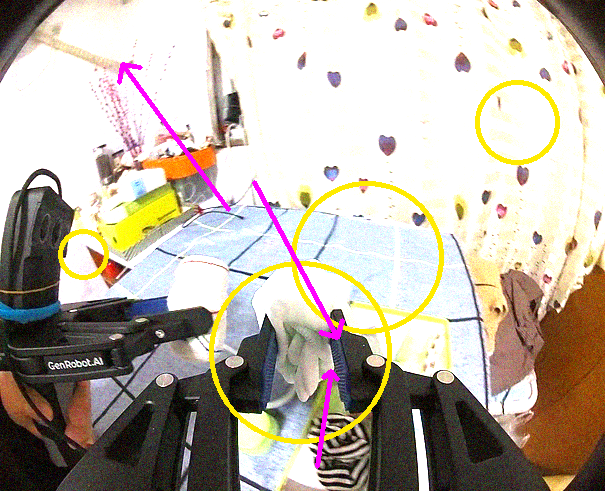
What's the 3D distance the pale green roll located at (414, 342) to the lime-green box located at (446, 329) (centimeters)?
approx. 6.2 cm
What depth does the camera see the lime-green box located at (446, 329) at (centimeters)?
approx. 28.1 cm
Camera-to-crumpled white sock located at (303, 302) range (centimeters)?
approx. 11.1 cm
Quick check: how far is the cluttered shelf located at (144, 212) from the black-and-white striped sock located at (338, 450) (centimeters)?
approx. 77.3 cm
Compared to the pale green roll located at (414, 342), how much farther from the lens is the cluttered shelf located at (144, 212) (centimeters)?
approx. 34.0 cm
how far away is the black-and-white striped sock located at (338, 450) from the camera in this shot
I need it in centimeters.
approx. 15.8 cm
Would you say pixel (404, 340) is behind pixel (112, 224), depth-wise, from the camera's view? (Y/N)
N
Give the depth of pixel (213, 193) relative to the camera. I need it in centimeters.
approx. 90.0 cm
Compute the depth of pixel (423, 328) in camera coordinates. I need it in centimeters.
approx. 28.9 cm
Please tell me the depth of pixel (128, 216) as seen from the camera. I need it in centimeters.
approx. 55.9 cm
